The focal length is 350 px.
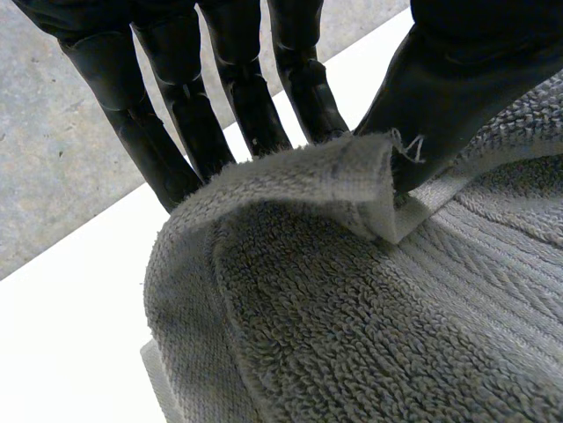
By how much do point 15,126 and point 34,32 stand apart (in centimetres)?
12.3

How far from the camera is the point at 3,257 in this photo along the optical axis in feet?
1.56

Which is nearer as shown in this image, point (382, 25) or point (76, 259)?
point (76, 259)

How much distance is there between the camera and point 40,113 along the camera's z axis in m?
0.46

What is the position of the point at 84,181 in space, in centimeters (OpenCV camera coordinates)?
(-29.2, -4.8, 50.8)

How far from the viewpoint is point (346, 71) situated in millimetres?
547

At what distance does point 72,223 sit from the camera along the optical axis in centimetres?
51.1

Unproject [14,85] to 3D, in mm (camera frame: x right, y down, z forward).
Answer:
(-345, -166, 441)

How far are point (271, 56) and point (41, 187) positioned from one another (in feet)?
1.40

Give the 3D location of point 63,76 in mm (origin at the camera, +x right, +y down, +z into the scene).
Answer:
(-297, -188, 465)

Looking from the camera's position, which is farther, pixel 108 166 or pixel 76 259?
pixel 108 166

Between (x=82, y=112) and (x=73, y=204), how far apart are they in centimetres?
13.4

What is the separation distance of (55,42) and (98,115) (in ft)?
0.33

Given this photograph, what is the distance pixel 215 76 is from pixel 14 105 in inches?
11.21

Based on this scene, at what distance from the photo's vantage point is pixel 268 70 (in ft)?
2.05

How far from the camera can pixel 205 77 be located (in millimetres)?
566

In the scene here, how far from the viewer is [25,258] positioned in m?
0.49

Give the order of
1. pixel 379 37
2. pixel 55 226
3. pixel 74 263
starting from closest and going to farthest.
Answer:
pixel 74 263, pixel 55 226, pixel 379 37

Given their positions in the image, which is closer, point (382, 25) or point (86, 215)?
point (86, 215)

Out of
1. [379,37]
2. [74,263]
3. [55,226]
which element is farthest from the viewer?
[379,37]

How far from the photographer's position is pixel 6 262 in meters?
0.48

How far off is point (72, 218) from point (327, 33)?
565 millimetres

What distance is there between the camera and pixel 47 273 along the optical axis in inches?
16.28
